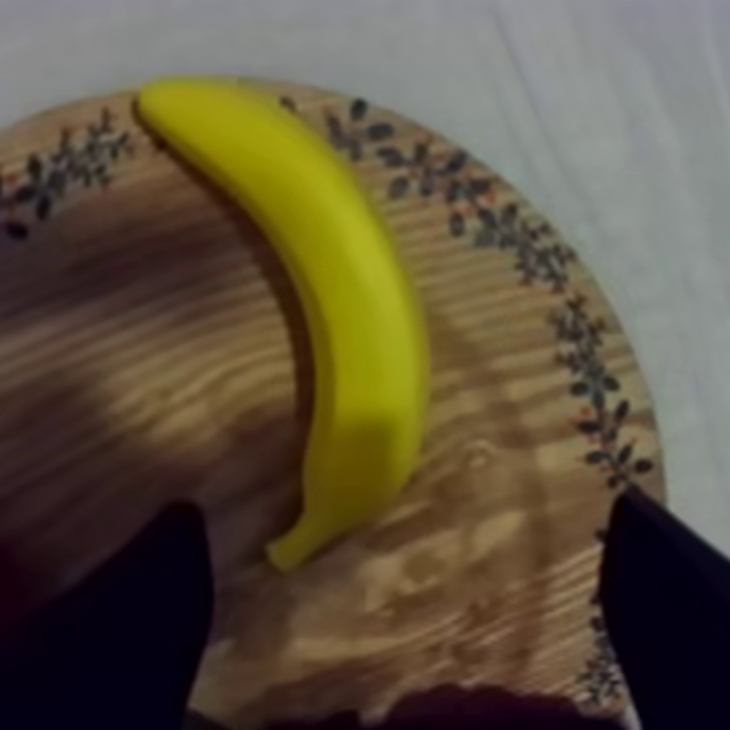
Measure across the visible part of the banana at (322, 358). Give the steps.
True size ≈ 14.4 cm
Edge pixels: (243, 84), (369, 519)
Size in the image = √((369 - 243)² + (519 - 84)²) = 453 px
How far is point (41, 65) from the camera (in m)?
0.237
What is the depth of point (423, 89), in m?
0.282
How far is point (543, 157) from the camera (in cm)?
29.6
